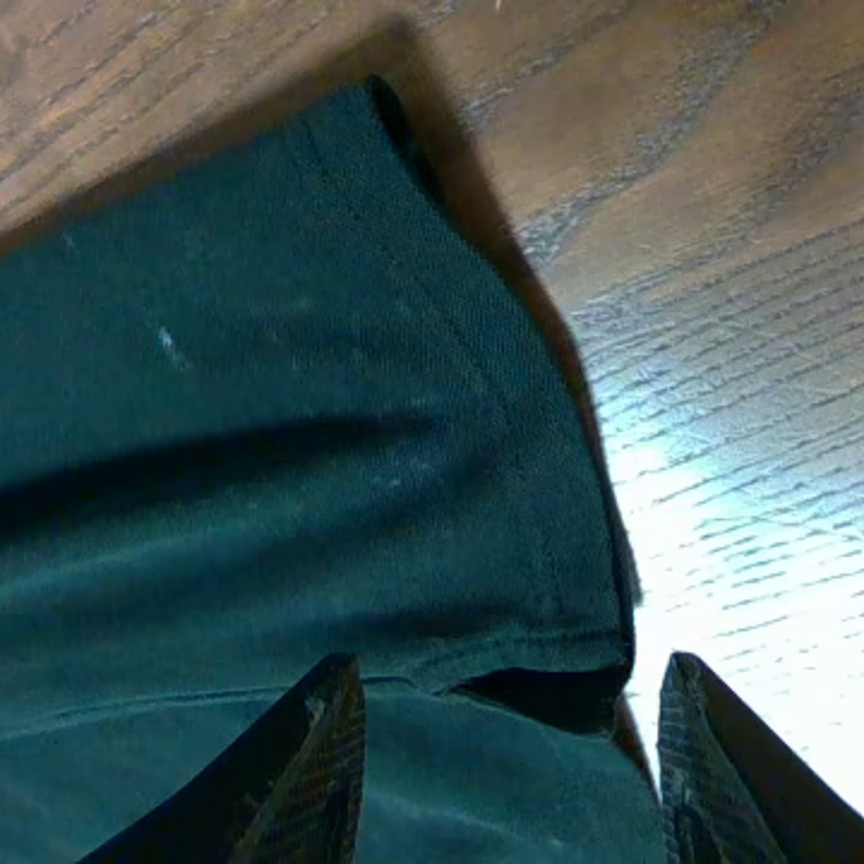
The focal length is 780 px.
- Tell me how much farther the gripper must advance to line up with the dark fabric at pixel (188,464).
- 9.8 centimetres in the pointing direction.
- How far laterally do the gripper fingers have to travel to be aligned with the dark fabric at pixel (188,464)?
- 8.1 centimetres to the left or so.
